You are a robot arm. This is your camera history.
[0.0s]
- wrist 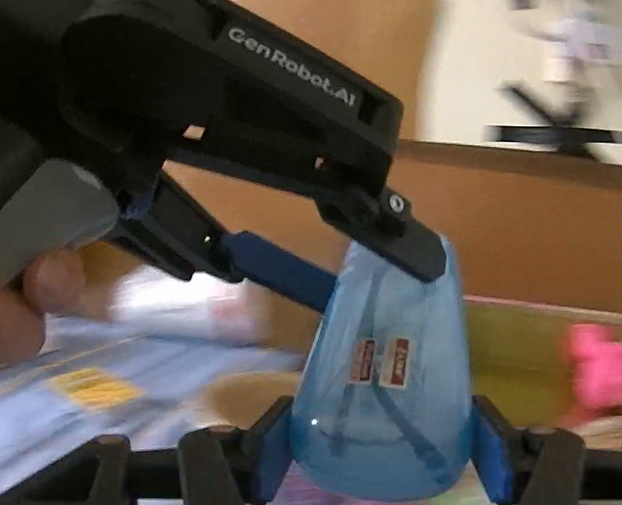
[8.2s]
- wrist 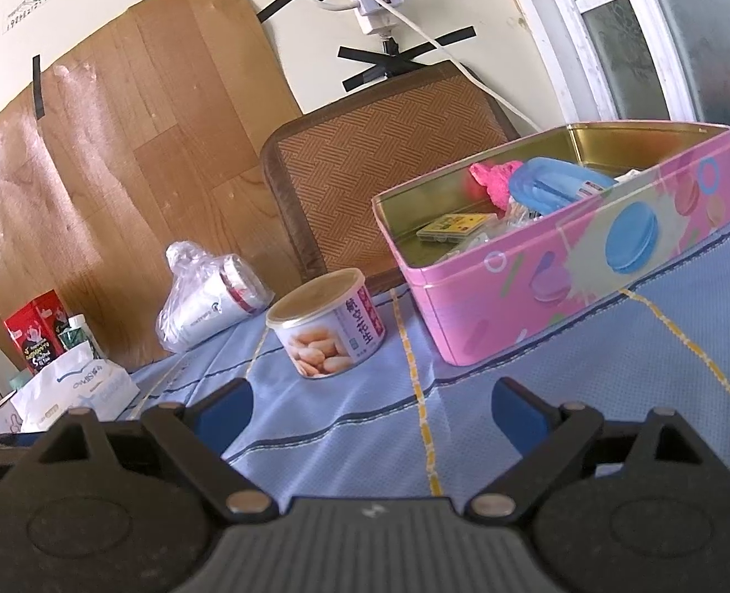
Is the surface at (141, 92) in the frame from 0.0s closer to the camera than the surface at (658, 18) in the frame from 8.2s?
yep

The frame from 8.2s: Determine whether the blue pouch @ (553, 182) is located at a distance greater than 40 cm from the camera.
nope

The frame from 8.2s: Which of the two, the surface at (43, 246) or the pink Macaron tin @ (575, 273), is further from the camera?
surface at (43, 246)

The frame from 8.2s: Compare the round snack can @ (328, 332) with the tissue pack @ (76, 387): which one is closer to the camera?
round snack can

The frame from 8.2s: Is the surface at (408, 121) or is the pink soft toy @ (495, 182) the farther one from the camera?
surface at (408, 121)

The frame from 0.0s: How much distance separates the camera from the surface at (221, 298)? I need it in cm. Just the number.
51.4

